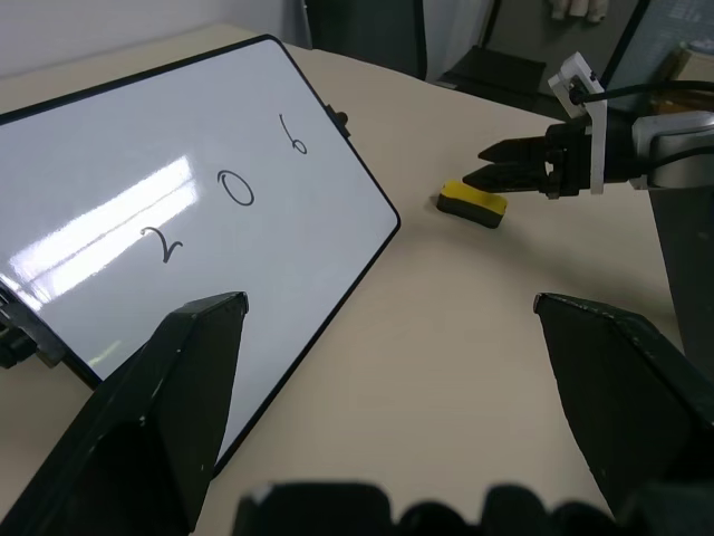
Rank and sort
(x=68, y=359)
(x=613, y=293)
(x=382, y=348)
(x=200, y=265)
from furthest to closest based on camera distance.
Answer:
(x=613, y=293) → (x=382, y=348) → (x=200, y=265) → (x=68, y=359)

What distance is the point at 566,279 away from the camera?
42.1 centimetres

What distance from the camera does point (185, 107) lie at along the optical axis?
0.308m

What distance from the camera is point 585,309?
0.083 m

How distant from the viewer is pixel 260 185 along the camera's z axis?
33.2 centimetres

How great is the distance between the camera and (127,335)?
23.4 centimetres

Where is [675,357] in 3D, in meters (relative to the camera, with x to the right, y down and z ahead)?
(0.048, 0.014, 0.067)

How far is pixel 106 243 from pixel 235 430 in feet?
0.430

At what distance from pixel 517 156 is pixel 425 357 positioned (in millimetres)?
215

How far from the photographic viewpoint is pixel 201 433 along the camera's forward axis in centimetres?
7.4

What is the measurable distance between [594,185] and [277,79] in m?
0.288

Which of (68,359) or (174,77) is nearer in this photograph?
(68,359)

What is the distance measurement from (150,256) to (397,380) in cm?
18.2

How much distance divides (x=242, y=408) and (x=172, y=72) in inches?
9.44

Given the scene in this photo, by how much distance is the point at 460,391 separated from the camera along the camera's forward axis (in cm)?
31.0

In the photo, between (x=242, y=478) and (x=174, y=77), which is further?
(x=174, y=77)

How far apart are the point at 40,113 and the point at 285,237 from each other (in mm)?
166

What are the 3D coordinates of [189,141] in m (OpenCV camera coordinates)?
(-0.119, -0.090, 0.301)

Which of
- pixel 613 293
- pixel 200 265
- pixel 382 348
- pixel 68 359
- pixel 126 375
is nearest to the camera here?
pixel 126 375

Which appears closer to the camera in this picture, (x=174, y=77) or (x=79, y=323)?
(x=79, y=323)

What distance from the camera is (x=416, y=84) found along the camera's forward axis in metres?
0.804

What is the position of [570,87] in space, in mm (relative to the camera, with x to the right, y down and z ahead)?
(174, -151, 359)

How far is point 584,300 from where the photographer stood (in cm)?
8.8
